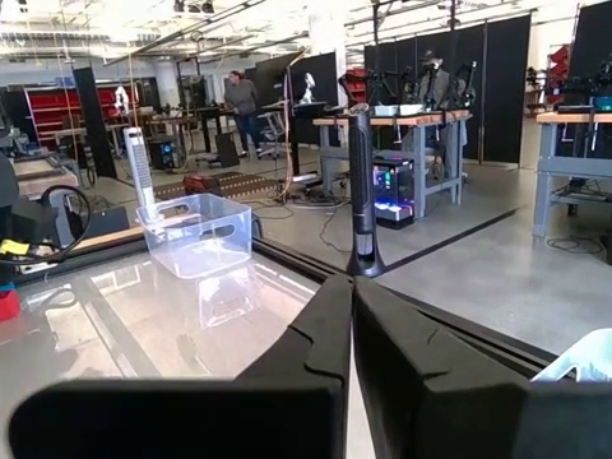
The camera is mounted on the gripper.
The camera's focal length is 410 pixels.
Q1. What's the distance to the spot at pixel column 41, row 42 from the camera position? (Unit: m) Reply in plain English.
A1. From the lens, the spot at pixel column 41, row 42 is about 4.263 metres away.

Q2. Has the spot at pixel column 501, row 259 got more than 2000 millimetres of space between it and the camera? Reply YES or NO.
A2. YES

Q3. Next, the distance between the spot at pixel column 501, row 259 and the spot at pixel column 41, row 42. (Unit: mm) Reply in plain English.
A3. Measured point to point, the spot at pixel column 501, row 259 and the spot at pixel column 41, row 42 are 4854 millimetres apart.

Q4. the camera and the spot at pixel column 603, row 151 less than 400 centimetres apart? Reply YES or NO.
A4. YES

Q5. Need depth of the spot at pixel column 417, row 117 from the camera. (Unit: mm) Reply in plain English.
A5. The spot at pixel column 417, row 117 lies at roughly 2950 millimetres from the camera.

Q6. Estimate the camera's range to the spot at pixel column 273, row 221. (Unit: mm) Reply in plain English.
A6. The spot at pixel column 273, row 221 lies at roughly 3802 millimetres from the camera.

